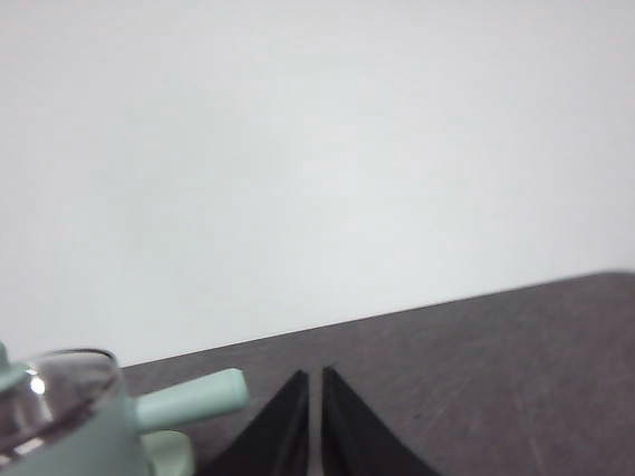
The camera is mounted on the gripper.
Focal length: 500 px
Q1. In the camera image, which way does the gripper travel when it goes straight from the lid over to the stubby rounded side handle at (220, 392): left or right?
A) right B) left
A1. A

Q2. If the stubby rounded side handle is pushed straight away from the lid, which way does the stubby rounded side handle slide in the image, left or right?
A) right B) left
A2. A

